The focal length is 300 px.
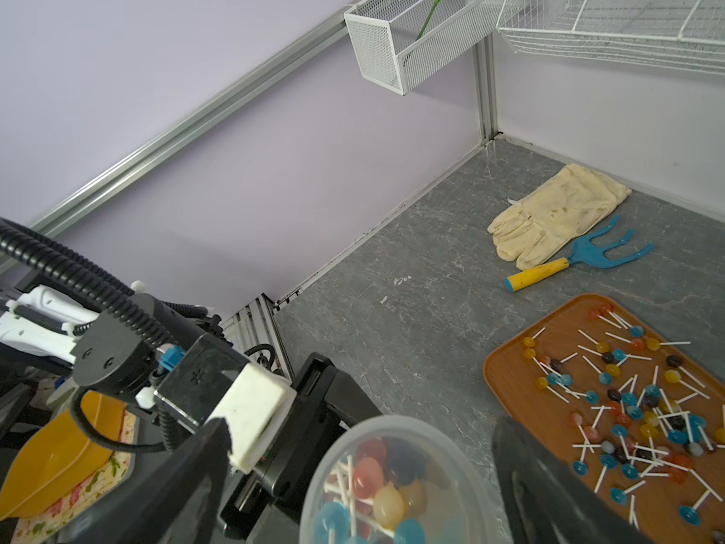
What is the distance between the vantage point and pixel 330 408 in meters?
0.192

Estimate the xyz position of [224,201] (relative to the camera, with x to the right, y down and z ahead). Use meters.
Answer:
(-0.272, -0.132, 0.596)

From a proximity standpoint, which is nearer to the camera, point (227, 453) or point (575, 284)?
point (227, 453)

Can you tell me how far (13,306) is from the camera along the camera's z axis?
1.018 ft

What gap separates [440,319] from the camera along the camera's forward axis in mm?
559

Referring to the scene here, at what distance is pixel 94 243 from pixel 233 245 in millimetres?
229

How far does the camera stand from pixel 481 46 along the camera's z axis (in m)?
0.673

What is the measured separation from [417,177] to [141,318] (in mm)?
720

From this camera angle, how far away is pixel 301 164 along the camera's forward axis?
2.058 ft

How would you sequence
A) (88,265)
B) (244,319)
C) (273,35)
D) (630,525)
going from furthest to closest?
(244,319) → (273,35) → (88,265) → (630,525)

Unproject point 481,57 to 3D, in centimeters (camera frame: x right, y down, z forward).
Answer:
(27.3, -45.7, 68.9)

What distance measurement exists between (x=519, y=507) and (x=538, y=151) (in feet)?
2.570

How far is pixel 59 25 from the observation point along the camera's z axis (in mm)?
390

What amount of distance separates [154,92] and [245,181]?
18.6 cm

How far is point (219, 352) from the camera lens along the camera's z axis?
149 mm

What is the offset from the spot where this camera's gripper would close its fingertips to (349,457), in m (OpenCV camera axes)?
(-0.004, 0.011, 0.010)

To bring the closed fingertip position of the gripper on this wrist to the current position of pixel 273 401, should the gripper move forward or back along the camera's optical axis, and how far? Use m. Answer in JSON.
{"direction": "forward", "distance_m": 0.035}

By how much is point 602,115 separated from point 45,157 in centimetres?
92.8

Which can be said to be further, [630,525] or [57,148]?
[57,148]

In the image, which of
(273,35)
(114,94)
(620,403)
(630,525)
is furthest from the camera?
(273,35)

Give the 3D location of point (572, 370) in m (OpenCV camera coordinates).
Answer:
(0.298, 0.129, 0.439)

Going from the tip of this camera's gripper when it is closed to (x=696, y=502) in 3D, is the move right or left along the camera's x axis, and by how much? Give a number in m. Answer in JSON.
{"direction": "right", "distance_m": 0.353}

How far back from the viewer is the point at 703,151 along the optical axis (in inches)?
18.05

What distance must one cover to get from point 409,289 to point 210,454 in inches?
21.75

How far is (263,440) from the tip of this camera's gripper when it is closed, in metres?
0.056

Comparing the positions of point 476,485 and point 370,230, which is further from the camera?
point 370,230

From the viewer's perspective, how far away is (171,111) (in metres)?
0.489
